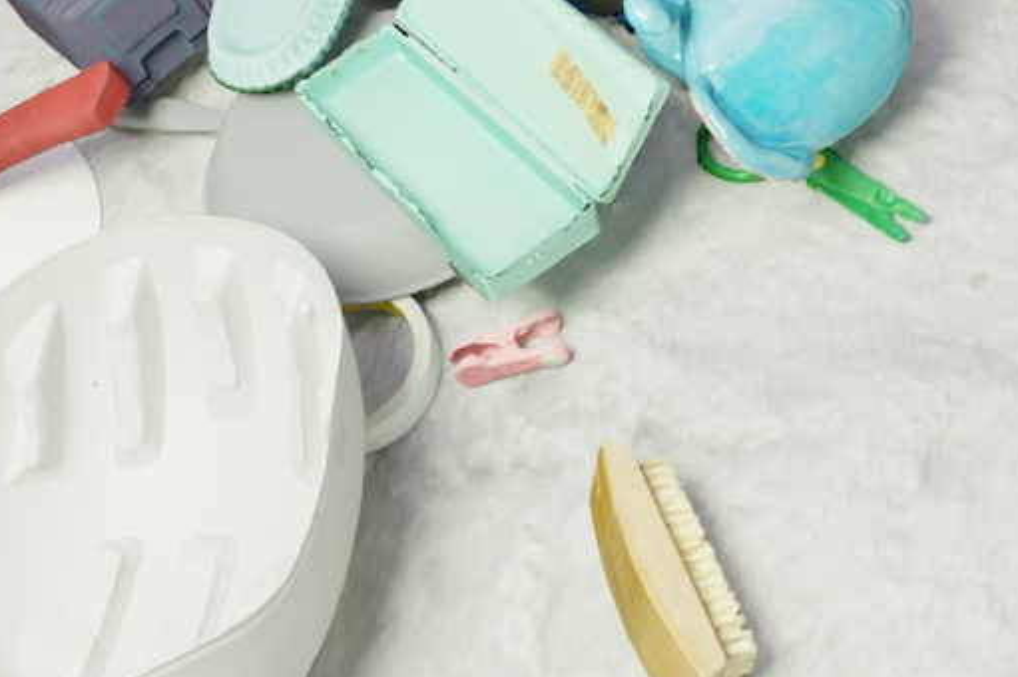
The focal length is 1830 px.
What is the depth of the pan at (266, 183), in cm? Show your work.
Edge pixels: (118, 125), (457, 273)
Actual size parallel to the image plane ≈ 20.7 cm
Size in pixels = √((457 - 118)² + (273 - 125)²) = 370 px
Depth = focal length · actual size / size in pixels = 1830 · 20.7 / 370 = 102.4 cm
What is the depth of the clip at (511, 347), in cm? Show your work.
Edge pixels: (451, 375), (569, 346)
Actual size parallel to the image plane ≈ 5.9 cm
Size in pixels = √((569 - 451)² + (375 - 346)²) = 122 px
Depth = focal length · actual size / size in pixels = 1830 · 5.9 / 122 = 88.5 cm
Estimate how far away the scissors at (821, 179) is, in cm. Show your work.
Edge pixels: (695, 135), (930, 218)
Actual size parallel to the image plane ≈ 12.1 cm
Size in pixels = √((930 - 695)² + (218 - 135)²) = 249 px
Depth = focal length · actual size / size in pixels = 1830 · 12.1 / 249 = 88.9 cm
